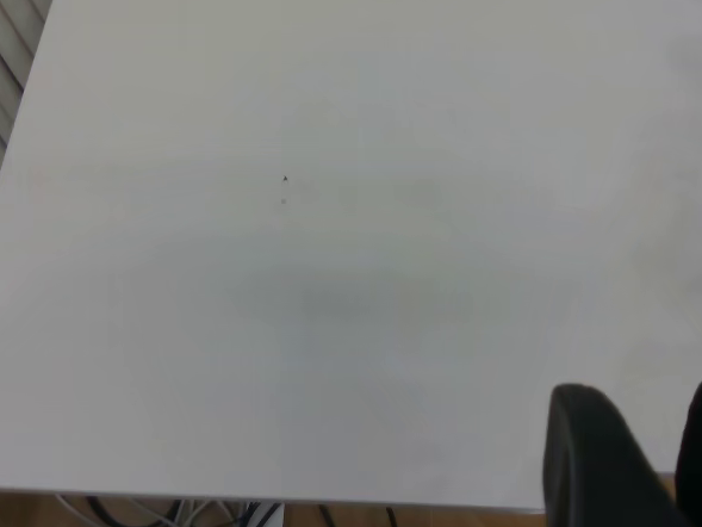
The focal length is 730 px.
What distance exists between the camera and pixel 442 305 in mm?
500

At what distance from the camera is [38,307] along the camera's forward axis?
510 mm

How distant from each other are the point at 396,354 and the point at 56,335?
0.229 metres

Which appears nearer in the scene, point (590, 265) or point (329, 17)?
point (590, 265)

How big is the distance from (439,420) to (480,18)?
0.345 meters

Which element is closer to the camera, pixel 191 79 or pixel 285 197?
pixel 285 197

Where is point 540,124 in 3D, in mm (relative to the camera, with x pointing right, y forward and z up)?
(147, 565, 108)

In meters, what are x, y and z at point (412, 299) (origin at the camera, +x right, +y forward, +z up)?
(0.043, 0.502, -0.025)

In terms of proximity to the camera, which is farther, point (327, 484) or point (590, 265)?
point (590, 265)

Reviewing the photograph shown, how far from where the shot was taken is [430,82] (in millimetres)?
587

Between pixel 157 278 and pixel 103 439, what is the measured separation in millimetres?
114

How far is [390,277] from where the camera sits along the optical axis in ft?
1.676

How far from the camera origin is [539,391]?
1.543 feet

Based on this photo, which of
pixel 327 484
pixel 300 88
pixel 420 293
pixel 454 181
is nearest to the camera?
pixel 327 484

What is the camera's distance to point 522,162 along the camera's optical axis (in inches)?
21.65

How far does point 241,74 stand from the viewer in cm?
59.7

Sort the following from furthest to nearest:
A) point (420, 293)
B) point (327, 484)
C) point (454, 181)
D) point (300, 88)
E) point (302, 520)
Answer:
point (302, 520)
point (300, 88)
point (454, 181)
point (420, 293)
point (327, 484)

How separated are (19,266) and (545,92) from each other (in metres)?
0.414

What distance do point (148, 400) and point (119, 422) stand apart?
0.071 ft

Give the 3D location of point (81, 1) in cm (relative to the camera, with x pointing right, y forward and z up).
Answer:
(-23.0, 63.8, 22.4)

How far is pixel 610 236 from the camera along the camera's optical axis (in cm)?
52.0

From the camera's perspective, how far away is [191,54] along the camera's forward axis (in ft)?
1.995

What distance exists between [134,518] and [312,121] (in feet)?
3.200
